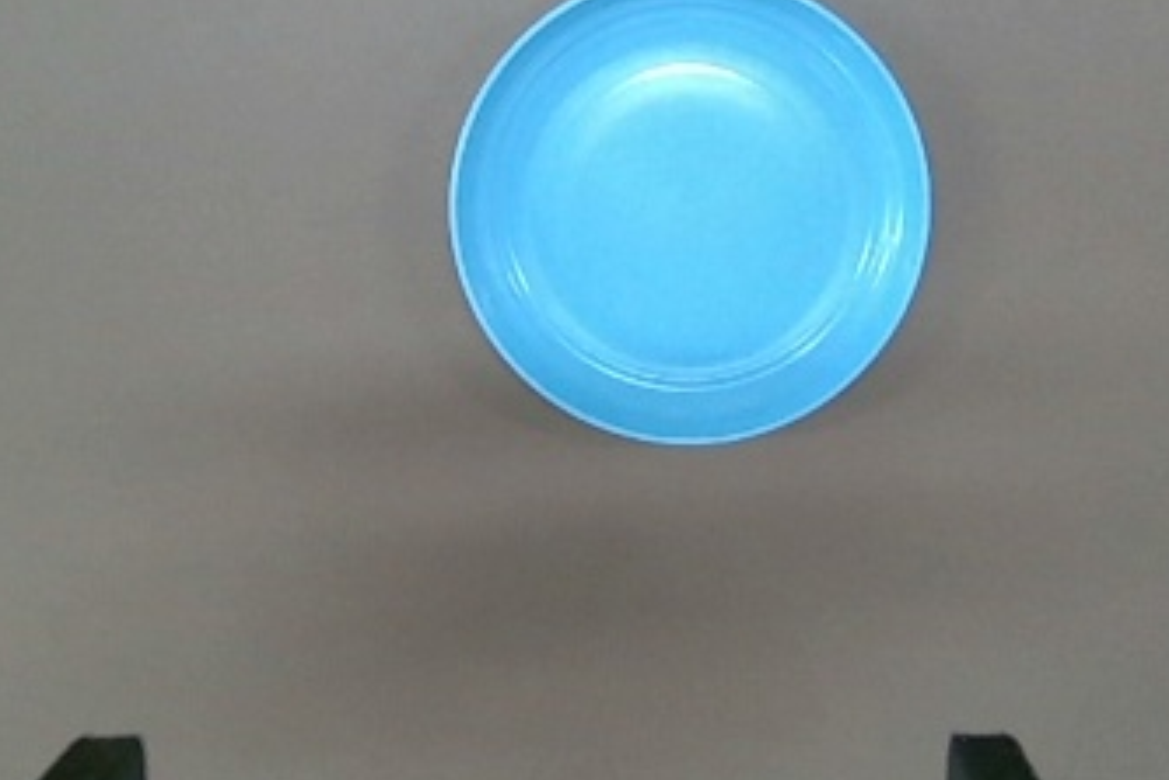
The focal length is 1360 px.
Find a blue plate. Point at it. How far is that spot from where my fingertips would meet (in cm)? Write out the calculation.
Where the fingertips would meet: pixel (552, 765), depth ≈ 16.4 cm
Blue plate: pixel (694, 215), depth ≈ 57.8 cm
Ahead = object depth − fingertip depth = 57.8 − 16.4 = 41.4 cm
Right of the fingertips ≈ 3.5 cm
Down from the fingertips ≈ -7.9 cm
Total distance = √(ahead² + right² + down²) = √(41.4² + 3.5² + (-7.9)²) = 42.3 cm
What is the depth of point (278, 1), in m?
0.570
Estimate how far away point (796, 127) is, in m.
0.572
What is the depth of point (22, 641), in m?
0.609
